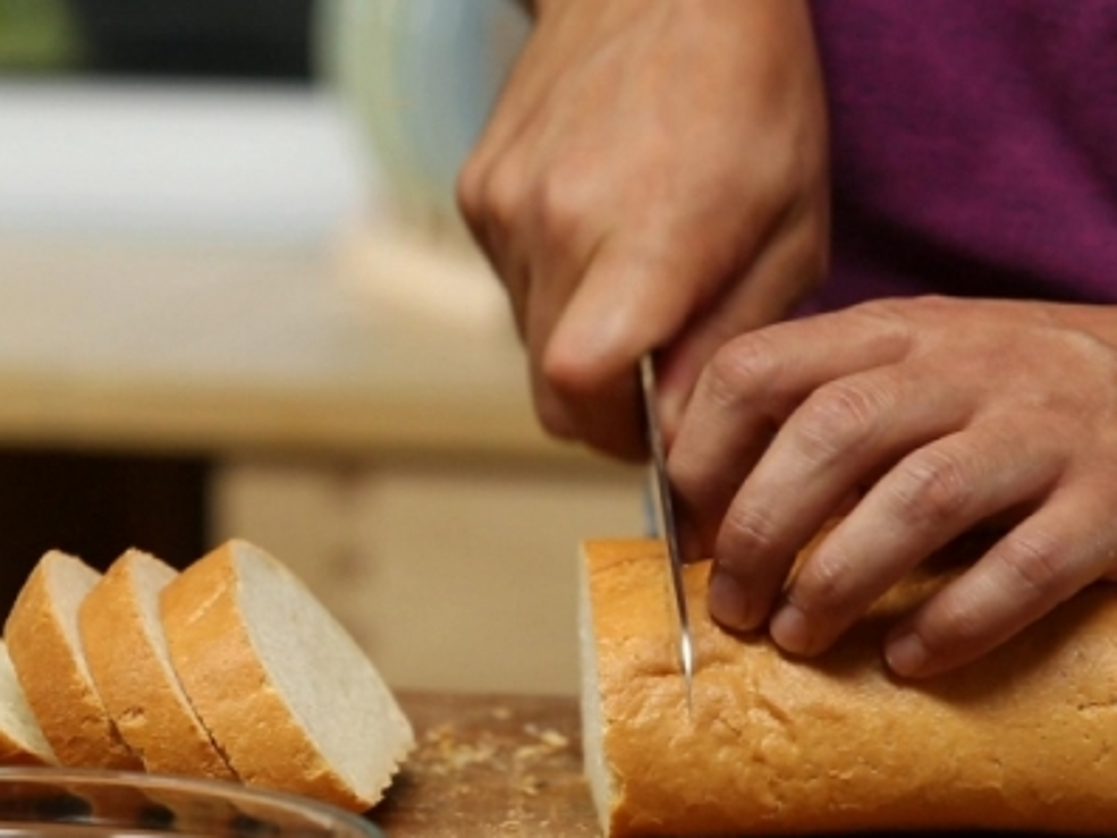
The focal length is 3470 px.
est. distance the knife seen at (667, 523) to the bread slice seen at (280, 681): 10.4 centimetres
